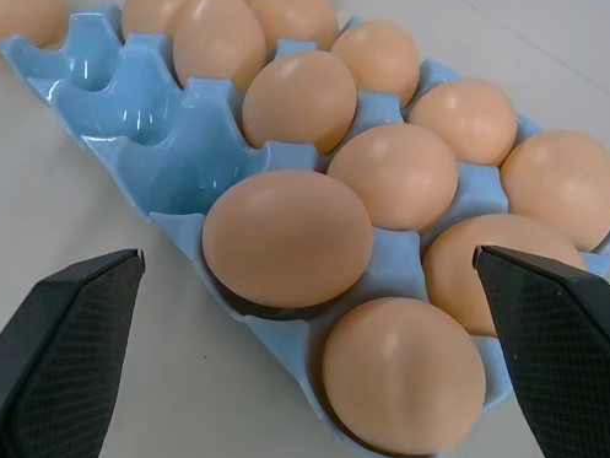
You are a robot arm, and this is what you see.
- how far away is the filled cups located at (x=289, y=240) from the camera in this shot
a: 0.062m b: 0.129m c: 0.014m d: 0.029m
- b
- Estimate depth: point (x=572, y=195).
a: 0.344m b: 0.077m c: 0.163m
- c
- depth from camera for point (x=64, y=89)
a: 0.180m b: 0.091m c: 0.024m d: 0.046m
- a
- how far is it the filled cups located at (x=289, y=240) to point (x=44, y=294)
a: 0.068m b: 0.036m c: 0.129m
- a
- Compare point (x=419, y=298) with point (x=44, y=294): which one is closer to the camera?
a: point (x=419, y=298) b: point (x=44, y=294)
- b
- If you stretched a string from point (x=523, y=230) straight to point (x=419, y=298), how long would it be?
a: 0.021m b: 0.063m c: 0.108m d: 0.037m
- d
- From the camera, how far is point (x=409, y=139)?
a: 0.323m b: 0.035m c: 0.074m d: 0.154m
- d
